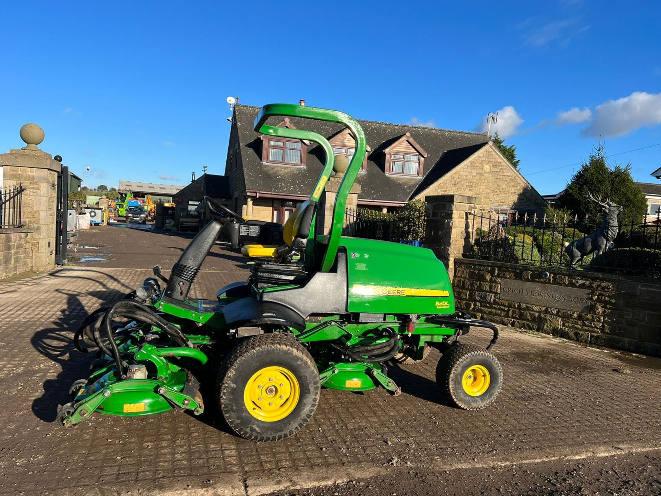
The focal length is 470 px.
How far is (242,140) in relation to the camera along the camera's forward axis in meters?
25.5

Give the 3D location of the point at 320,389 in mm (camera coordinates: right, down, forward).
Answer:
(-82, 1107, 3663)

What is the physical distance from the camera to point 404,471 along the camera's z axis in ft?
10.6

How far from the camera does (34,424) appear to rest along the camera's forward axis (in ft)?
11.7

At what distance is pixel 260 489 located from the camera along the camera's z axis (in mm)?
2901

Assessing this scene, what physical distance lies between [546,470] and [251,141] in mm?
23936

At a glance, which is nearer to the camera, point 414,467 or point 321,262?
point 414,467

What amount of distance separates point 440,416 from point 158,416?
8.05ft

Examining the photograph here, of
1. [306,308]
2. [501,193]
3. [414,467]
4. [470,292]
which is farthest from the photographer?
[501,193]

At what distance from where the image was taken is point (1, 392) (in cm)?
413

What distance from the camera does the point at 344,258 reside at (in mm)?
4130

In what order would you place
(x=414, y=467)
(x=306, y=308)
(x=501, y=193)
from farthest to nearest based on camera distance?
(x=501, y=193) → (x=306, y=308) → (x=414, y=467)

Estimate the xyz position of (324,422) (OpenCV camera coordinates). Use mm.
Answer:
(-49, 1475, 3966)

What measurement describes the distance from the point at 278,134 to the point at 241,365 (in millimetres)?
2132

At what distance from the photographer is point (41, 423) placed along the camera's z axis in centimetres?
359

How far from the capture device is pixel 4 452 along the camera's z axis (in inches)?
123

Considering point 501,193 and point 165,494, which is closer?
point 165,494

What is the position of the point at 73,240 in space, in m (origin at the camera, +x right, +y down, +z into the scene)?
(-9.48, -0.29, 17.16)

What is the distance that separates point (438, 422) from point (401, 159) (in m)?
22.7

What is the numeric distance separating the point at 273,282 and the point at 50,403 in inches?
84.6

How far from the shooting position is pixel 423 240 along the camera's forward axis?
9.45 metres

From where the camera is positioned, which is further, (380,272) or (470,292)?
(470,292)

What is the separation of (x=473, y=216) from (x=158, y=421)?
21.5 ft
